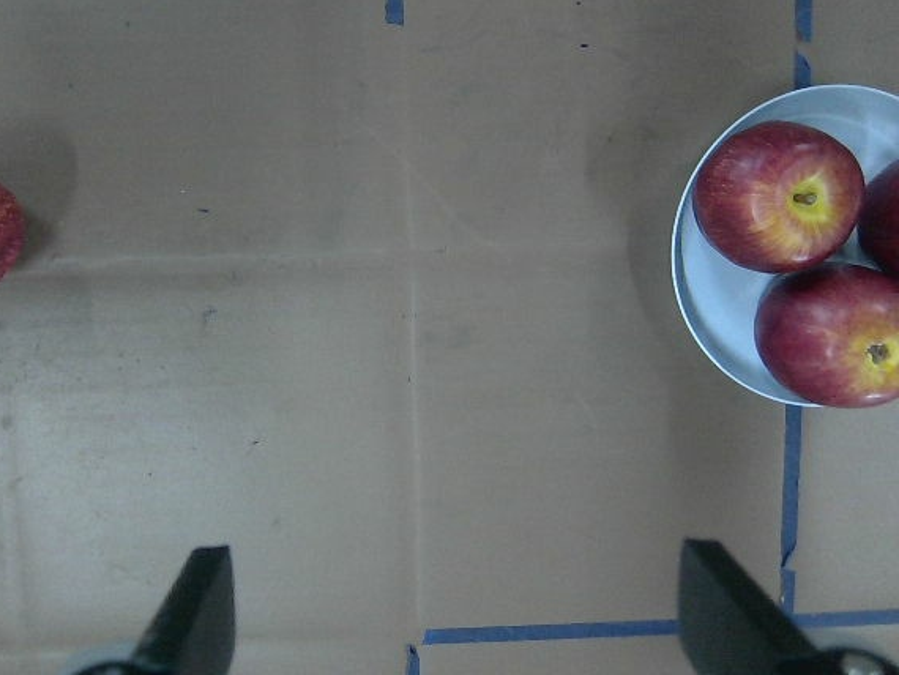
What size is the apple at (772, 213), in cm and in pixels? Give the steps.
Actual size ≈ 7.5 cm
Opposite edges: (758, 271), (795, 124)
Size in the image = sqrt((795 - 758)^2 + (271 - 124)^2) = 152 px
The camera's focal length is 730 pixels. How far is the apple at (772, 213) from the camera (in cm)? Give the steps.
Depth = focal length * actual size / size in the image = 730 * 7.5 / 152 = 36.0 cm
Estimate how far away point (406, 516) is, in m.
0.45
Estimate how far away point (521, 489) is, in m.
0.45
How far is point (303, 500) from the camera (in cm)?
44.8
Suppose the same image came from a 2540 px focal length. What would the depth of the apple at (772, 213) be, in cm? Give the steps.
Depth = focal length * actual size / size in the image = 2540 * 7.5 / 152 = 125.3 cm
